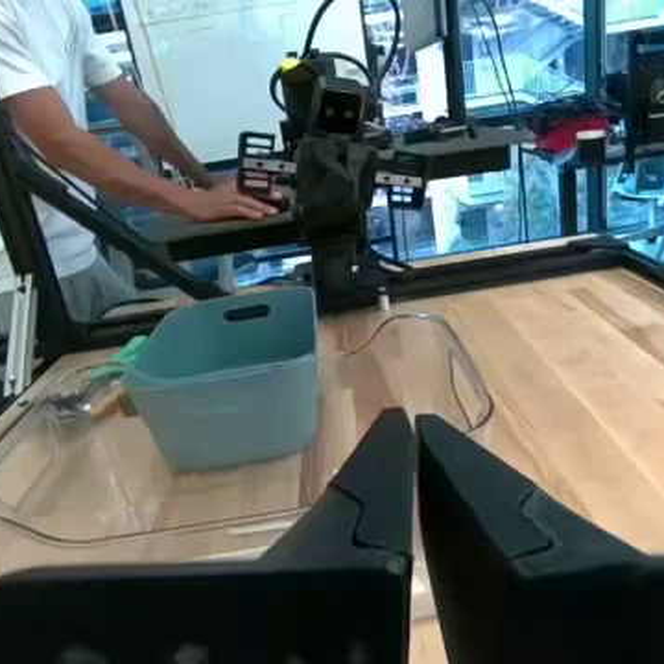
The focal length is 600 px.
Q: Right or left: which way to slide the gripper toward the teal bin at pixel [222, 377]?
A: left
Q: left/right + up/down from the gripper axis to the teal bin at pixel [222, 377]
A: 0.111 m left, then 0.118 m down
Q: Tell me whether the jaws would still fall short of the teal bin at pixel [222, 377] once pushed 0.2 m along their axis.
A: yep
